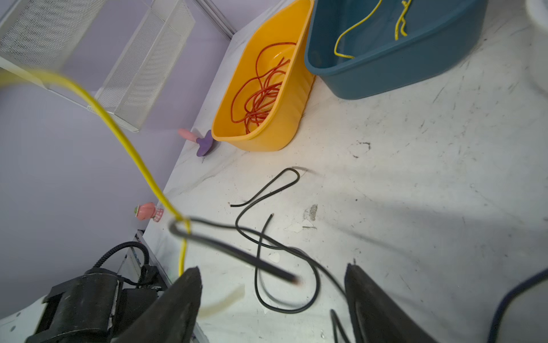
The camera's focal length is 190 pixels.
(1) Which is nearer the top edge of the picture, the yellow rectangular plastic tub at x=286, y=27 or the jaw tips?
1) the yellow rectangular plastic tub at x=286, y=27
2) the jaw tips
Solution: 1)
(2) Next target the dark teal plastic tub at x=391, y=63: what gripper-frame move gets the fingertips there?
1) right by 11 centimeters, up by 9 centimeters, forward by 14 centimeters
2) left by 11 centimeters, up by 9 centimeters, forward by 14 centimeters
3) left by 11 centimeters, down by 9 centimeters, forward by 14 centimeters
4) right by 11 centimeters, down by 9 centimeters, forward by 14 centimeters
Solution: 1)
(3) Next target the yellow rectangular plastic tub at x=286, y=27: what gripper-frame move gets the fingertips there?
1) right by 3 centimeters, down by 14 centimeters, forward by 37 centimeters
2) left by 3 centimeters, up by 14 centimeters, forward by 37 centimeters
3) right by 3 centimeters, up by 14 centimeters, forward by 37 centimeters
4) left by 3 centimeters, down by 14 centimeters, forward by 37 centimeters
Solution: 3)
